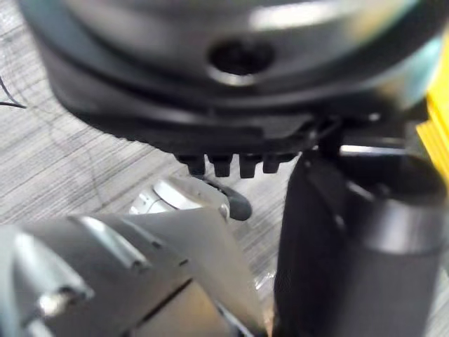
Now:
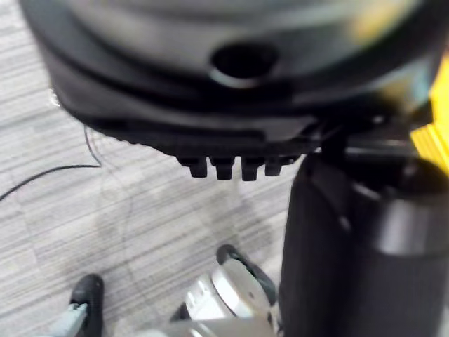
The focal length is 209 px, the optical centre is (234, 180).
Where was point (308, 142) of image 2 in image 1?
on the gripper
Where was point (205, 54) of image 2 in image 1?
moved
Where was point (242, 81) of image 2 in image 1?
moved
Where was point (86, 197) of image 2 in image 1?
[29, 155]
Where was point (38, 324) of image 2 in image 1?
hidden
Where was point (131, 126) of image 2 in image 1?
on the gripper
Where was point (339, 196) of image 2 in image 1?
on the gripper
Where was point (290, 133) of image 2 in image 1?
on the gripper
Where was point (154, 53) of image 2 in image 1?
moved
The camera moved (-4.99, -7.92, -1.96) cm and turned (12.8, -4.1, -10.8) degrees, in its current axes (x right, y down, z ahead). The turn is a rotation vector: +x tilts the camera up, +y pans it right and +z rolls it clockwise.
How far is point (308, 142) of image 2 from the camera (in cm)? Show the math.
In image 1: it moves with the camera, so can't triangulate
Depth ~ 6.3 cm
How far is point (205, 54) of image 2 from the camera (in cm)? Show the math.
In image 1: it moved, so can't triangulate
Depth ~ 4.4 cm
